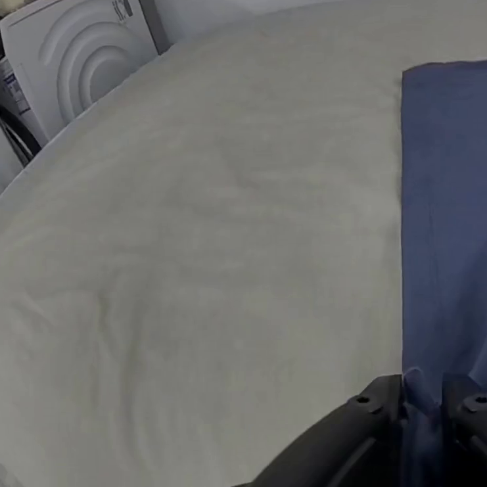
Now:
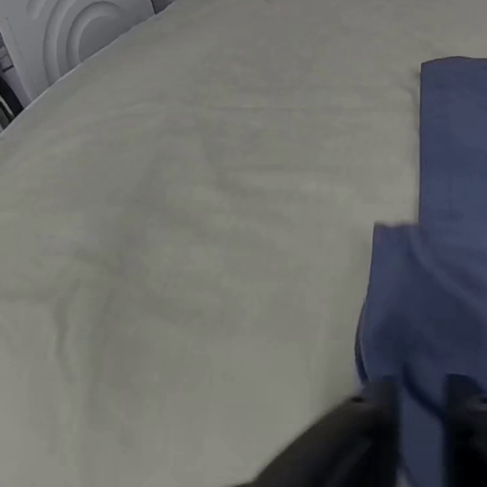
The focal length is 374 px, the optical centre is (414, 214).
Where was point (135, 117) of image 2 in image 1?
[156, 141]
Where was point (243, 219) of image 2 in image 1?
[260, 205]
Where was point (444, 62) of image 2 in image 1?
[422, 68]
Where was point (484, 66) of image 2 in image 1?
[457, 70]
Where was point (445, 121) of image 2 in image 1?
[423, 116]
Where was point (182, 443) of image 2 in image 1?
[212, 375]
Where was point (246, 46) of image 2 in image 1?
[249, 75]
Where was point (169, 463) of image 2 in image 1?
[200, 393]
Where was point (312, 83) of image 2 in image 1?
[310, 99]
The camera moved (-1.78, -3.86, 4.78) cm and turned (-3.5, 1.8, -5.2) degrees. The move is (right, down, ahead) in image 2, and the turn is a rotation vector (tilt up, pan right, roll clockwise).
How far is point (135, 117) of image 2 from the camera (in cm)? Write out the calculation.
In image 1: (156, 141)
Lens distortion: too large to triangulate
Depth by eye: about 34.0 cm
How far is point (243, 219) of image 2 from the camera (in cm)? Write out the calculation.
In image 1: (260, 205)
Lens distortion: too large to triangulate
Depth by eye: about 22.9 cm
